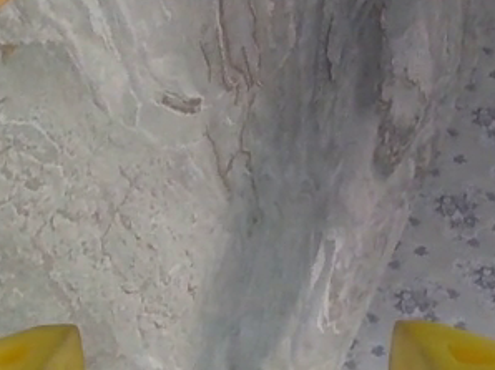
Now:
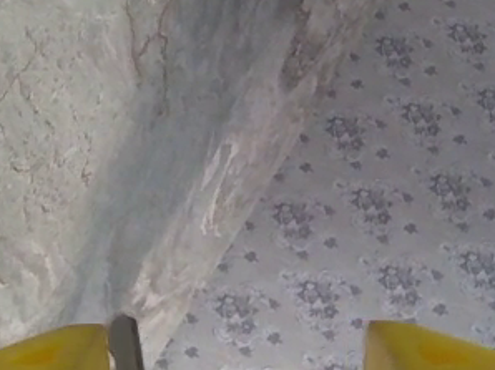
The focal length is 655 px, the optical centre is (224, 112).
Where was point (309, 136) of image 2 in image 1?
[419, 219]
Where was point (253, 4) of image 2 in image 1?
[329, 105]
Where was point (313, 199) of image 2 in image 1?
[433, 284]
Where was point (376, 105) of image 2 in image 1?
[484, 178]
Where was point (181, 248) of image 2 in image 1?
[301, 349]
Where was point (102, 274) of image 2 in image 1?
out of view
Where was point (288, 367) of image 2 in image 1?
out of view
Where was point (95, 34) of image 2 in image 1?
[182, 161]
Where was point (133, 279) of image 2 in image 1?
out of view
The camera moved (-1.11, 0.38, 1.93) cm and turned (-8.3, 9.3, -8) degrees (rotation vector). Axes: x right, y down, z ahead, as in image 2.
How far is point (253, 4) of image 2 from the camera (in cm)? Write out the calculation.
Same point in image 1: (329, 105)
Lens distortion: small
Corrected for the turn = (329, 105) rotated by (8.3, -9.3, 8) degrees = (229, 17)
Parallax in x = 229 − 253 = -24 px
Pixels from centre = 229 − 224 = 5 px
Depth = (focal length × move right − pixels from centre × move ahead) ÷ parallax = (655 × (-1.11) − 5 × 1.93) ÷ (-24) = (-727.05 − 9.65) ÷ (-24) = -736.7 ÷ (-24) = 30.7 cm
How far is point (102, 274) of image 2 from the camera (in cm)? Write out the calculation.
Same point in image 1: out of view, so can't triangulate
Estimated depth ≈ 32.3 cm
